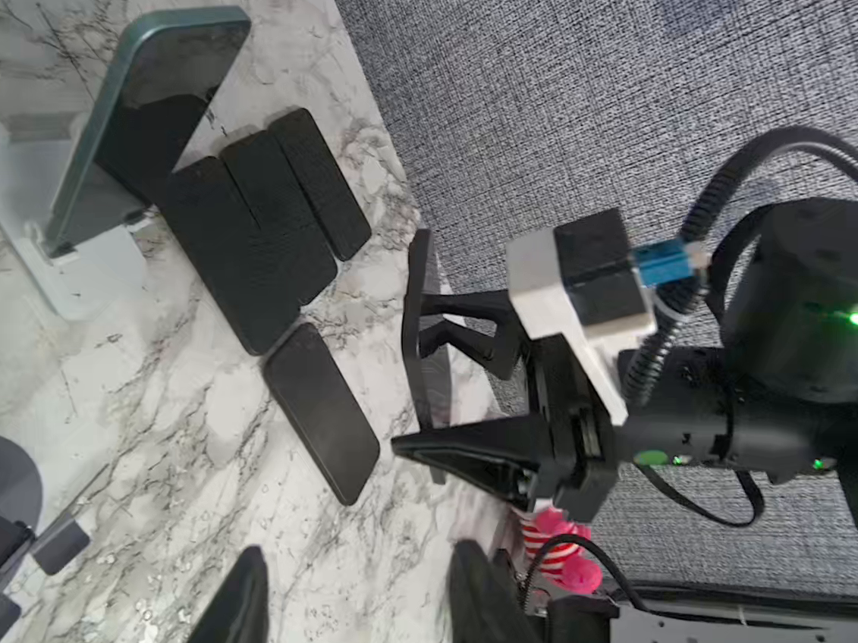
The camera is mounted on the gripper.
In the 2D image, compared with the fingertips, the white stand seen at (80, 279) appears higher.
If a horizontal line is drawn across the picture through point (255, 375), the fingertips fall below it.
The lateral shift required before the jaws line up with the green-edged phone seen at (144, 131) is 97 millimetres to the left.
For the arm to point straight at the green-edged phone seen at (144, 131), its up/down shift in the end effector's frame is 40 millimetres up.
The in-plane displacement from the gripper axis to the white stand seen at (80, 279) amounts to 164 millimetres to the left and 49 millimetres down.
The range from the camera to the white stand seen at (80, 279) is 307 millimetres.
